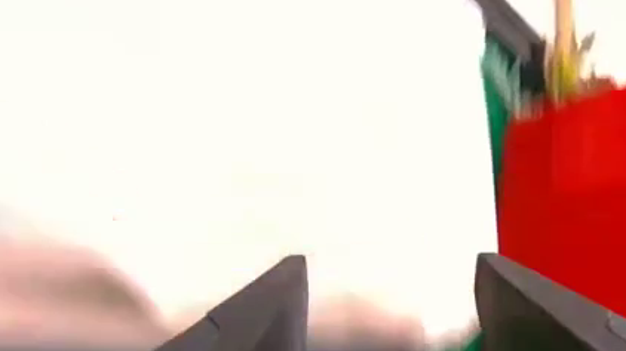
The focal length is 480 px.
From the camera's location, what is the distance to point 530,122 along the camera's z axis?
16.58 inches

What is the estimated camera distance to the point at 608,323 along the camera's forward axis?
0.223 feet

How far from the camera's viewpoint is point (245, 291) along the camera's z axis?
8.4cm

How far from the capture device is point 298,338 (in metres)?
0.090

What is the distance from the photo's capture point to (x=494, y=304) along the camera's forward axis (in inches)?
3.68

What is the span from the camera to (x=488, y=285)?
3.85 inches

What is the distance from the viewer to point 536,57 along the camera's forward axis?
49.9 centimetres

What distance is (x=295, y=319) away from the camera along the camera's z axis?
0.283 feet
